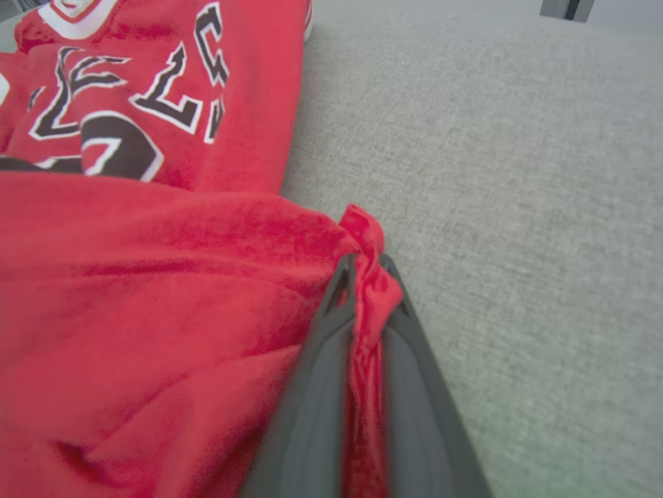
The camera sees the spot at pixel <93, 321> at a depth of 3.4 in.
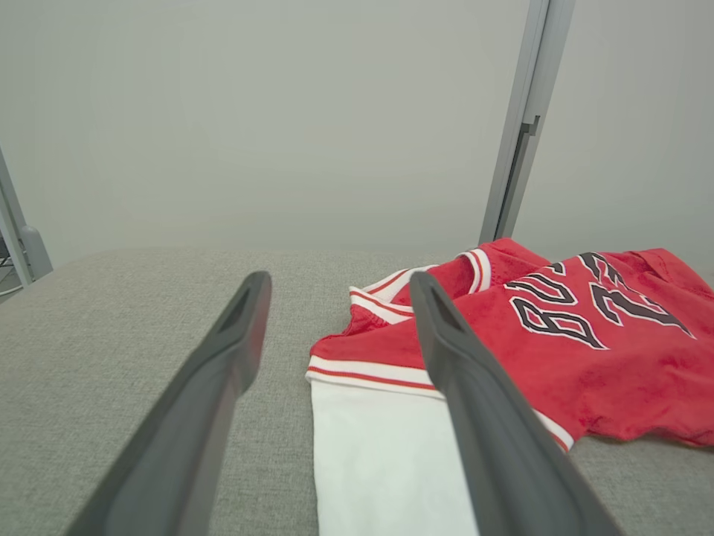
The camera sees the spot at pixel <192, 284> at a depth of 14.2 in.
